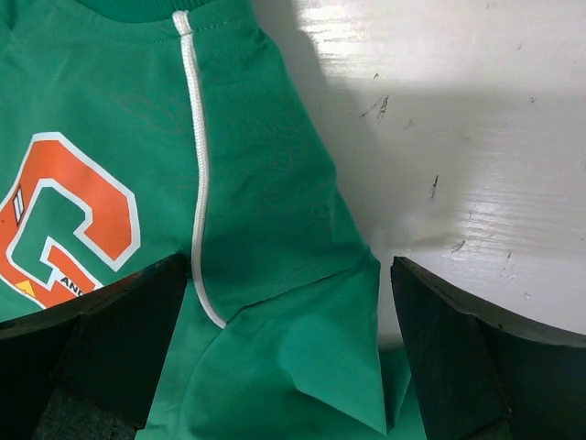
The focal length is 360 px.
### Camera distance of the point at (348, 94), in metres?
0.133 metres

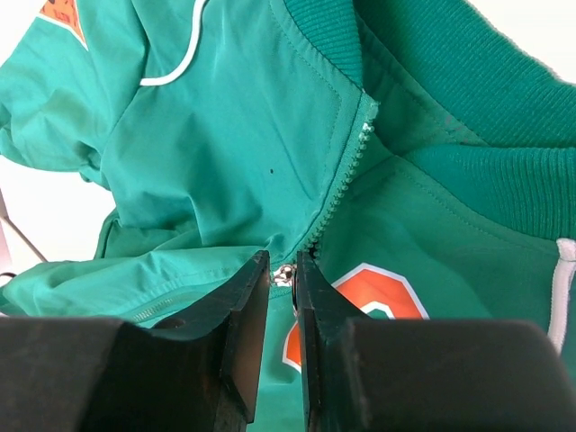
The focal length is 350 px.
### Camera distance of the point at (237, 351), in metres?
0.072 metres

